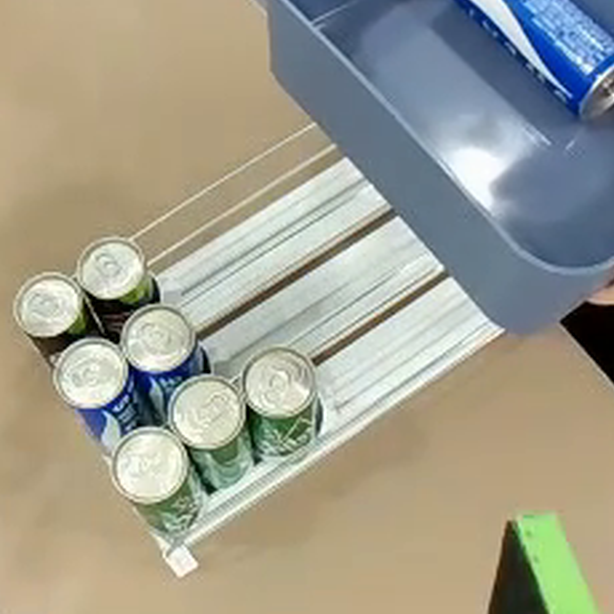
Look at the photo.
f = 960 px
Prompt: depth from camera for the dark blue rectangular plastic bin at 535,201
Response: 58.9 centimeters.

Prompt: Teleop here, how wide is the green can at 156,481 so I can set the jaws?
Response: 4.6 centimeters.

